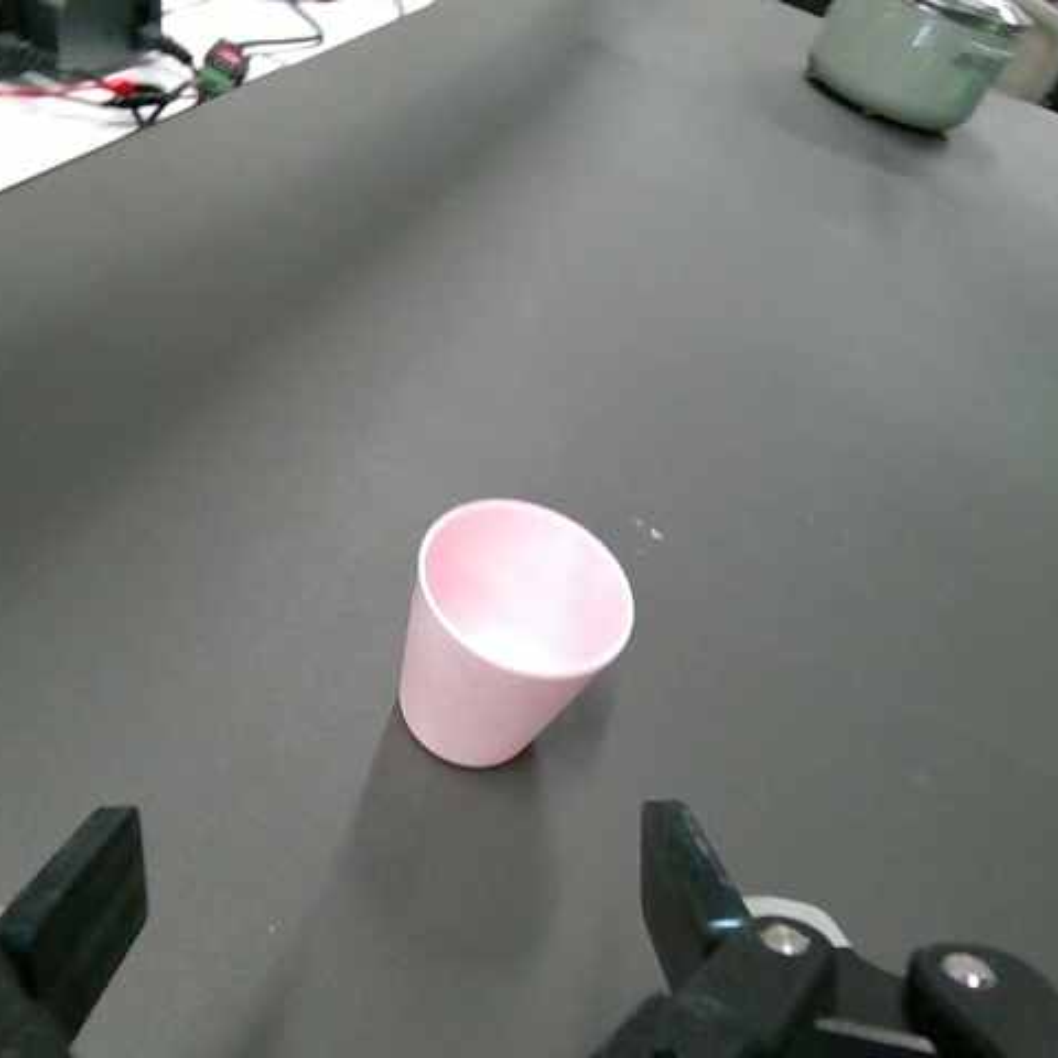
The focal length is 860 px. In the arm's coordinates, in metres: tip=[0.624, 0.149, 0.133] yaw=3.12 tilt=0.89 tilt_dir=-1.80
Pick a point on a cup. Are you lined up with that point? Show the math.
Cup: at (514, 633)
Where the gripper would land, going straight down: (318, 1040)
Gap right in the image ≈ 0.058 m
Gap up in the image ≈ 0.132 m
Image right, in the arm's axes = (cos(yaw), sin(yaw)) = (cos(3.12), sin(3.12)) = (-1.000, 0.022)
Image up, in the arm's axes = (-sin(yaw), cos(yaw)) = (-0.022, -1.000)
Move = gap right × image right + gap up × image up = 0.058 × (-1.000, 0.022) + 0.132 × (-0.022, -1.000) = (-0.061, -0.131) m
New position = tip + move = (0.624, 0.149) + (-0.061, -0.131) = (0.563, 0.018) m
Length of the move = √((-0.061)² + (-0.131)²) = 0.145 m
Lined up (within 0.02 m)? 0.145 ≥ 0.02, so no
